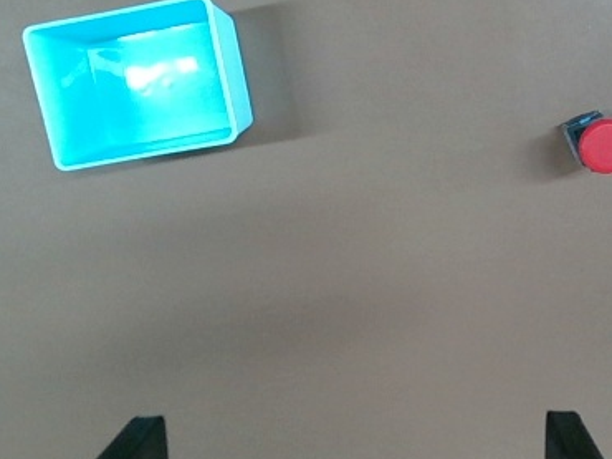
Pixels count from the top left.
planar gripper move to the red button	Right 0.155 metres, then up 0.066 metres.
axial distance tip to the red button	0.296 metres.
